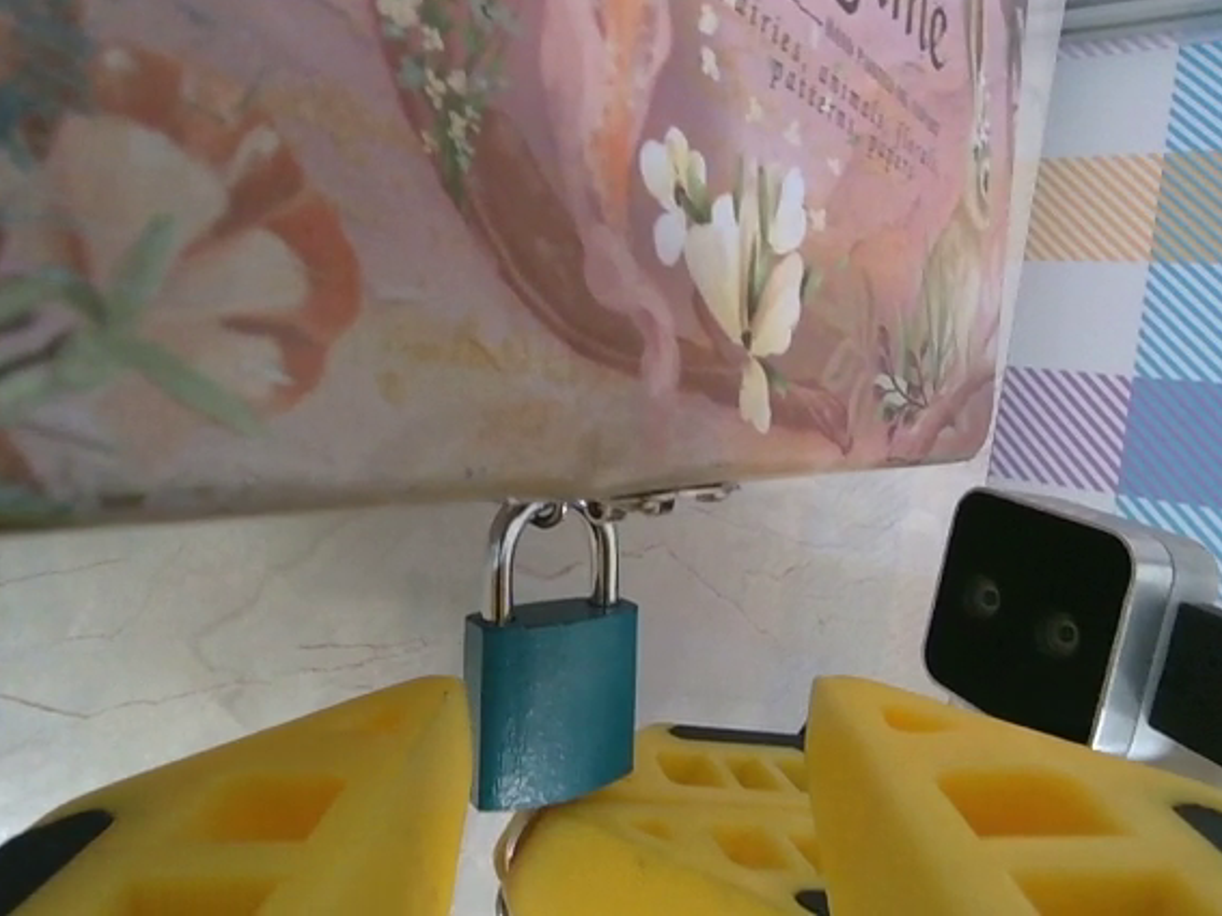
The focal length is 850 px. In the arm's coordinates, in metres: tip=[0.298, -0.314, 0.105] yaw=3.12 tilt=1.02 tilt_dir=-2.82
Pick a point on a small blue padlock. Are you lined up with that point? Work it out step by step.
Small blue padlock: at (552, 701)
Where the gripper would land if lowered straight down: (492, 672)
Gap right in the picture ≈ 0.006 m
Gap up in the picture ≈ -0.006 m
Picture right, in the arm's axes = (cos(yaw), sin(yaw)) = (cos(3.12), sin(3.12)) = (-1.000, 0.022)
Picture up, in the arm's axes = (-sin(yaw), cos(yaw)) = (-0.022, -1.000)
Move = gap right × picture right + gap up × picture up = 0.006 × (-1.000, 0.022) + (-0.006) × (-0.022, -1.000) = (-0.006, 0.006) m
Goal = tip + move = (0.298, -0.314) + (-0.006, 0.006) = (0.292, -0.308) m
Length of the move = √((-0.006)² + 0.006²) = 0.008 m
Lined up (within 0.02 m)? 0.008 < 0.02, so yes
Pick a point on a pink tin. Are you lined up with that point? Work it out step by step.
Pink tin: at (496, 160)
Where the gripper would land if lowered straight down: (492, 672)
Gap right in the picture ≈ -0.021 m
Gap up in the picture ≈ 0.058 m
Picture right, in the arm's axes = (cos(yaw), sin(yaw)) = (cos(3.12), sin(3.12)) = (-1.000, 0.022)
Picture up, in the arm's axes = (-sin(yaw), cos(yaw)) = (-0.022, -1.000)
Move = gap right × picture right + gap up × picture up = -0.021 × (-1.000, 0.022) + 0.058 × (-0.022, -1.000) = (0.020, -0.058) m
Goal = tip + move = (0.298, -0.314) + (0.020, -0.058) = (0.318, -0.372) m
Length of the move = √(0.020² + (-0.058)²) = 0.061 m
Lined up (within 0.02 m)? 0.061 ≥ 0.02, so no
